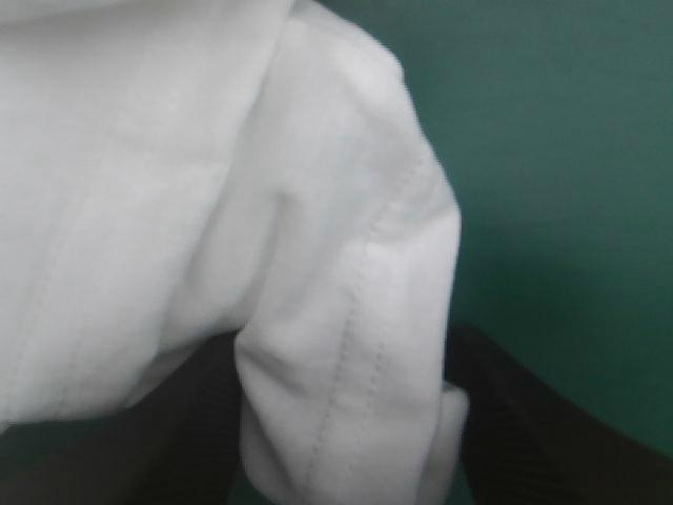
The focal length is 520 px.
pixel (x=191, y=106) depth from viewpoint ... 95 millimeters
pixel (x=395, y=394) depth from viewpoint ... 100 millimeters
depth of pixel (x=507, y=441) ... 85 millimeters
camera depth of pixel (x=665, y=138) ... 102 millimeters
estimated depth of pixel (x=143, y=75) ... 93 millimeters
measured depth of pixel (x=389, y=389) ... 100 millimeters
